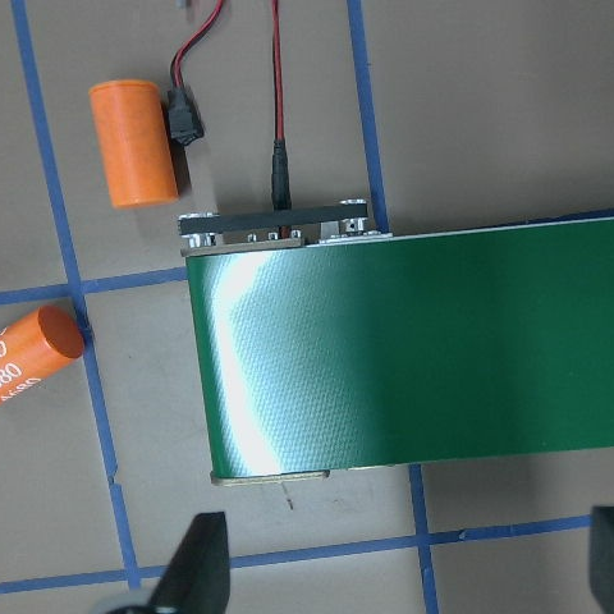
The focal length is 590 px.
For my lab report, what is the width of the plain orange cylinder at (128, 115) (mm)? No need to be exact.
Width-wise, the plain orange cylinder at (128, 115) comes in at 45 mm.
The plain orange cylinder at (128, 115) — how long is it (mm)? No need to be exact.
The length of the plain orange cylinder at (128, 115) is about 82 mm.
